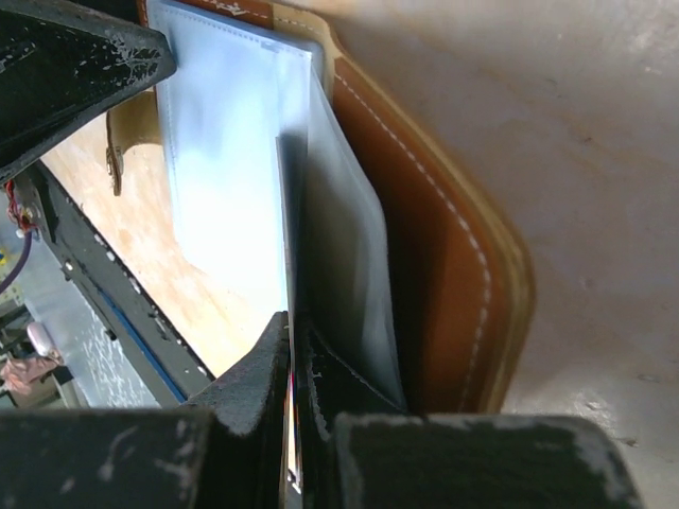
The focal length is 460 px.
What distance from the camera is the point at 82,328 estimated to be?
0.473 meters

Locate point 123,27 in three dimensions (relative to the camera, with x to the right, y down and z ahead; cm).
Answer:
(-5.8, -6.1, 11.9)

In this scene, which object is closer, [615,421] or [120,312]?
[615,421]

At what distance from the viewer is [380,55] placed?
0.098 m

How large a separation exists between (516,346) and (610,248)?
0.030 m

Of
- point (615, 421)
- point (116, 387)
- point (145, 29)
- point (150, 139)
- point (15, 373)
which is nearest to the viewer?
point (615, 421)

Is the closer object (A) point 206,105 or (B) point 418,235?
(B) point 418,235

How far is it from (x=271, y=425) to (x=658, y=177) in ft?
0.232

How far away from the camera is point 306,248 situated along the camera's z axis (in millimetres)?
127

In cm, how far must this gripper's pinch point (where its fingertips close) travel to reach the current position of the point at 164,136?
8.0

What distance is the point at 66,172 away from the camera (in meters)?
0.305

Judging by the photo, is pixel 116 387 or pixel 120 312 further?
pixel 116 387

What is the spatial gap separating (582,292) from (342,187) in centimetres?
5.5

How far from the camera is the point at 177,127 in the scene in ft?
0.501

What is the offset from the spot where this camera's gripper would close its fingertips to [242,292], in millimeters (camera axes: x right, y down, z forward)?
(-24, -6, 34)

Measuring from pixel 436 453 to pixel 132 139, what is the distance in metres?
0.168

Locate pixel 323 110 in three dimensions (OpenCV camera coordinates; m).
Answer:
(-0.004, -0.034, 0.108)

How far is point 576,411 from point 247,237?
0.352ft

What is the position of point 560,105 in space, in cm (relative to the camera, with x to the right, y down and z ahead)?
(3.7, -2.5, 7.9)

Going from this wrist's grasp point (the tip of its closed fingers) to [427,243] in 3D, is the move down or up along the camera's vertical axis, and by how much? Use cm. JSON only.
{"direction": "up", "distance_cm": 2.4}

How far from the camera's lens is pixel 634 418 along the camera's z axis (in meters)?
0.094

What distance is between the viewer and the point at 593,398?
0.098 meters

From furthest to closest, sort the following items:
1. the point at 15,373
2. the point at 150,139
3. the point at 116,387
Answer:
the point at 15,373
the point at 116,387
the point at 150,139

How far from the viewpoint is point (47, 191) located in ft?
1.145

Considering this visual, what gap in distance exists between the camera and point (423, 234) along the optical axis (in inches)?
4.08

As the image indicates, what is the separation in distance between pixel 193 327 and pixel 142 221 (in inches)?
2.52

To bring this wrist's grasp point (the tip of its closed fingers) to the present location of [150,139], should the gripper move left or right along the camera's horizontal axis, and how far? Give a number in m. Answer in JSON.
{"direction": "left", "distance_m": 0.056}
